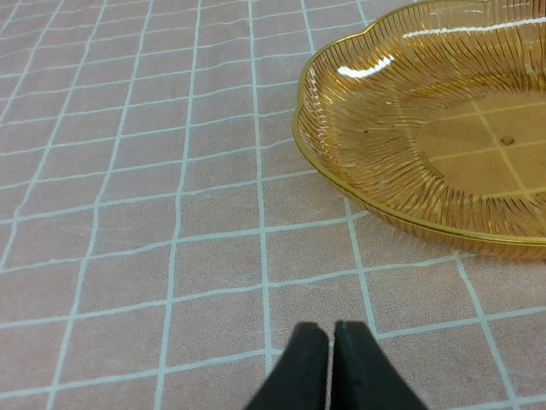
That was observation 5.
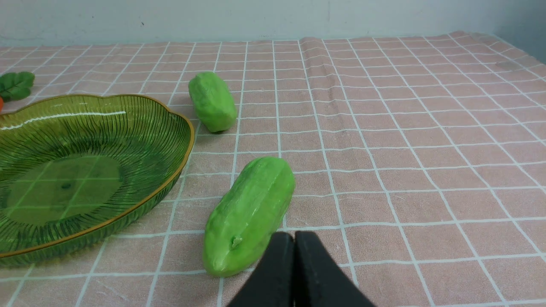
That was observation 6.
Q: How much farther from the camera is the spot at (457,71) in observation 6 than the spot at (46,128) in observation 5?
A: 15.8 cm
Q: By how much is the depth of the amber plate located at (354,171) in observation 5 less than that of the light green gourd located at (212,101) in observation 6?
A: 8.9 cm
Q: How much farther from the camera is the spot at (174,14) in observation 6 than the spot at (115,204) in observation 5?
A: 33.1 cm
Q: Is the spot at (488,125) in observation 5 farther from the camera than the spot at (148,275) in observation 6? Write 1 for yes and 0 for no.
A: 1
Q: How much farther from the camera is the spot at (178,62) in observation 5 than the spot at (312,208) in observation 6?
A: 14.5 cm
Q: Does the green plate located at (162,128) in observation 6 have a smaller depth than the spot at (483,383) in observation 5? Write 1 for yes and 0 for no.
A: 0
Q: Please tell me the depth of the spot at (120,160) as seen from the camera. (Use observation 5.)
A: 40.0 cm
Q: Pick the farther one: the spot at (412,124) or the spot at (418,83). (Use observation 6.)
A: The spot at (418,83)
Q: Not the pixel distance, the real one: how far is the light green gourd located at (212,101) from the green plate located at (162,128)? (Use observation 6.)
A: 6.3 cm
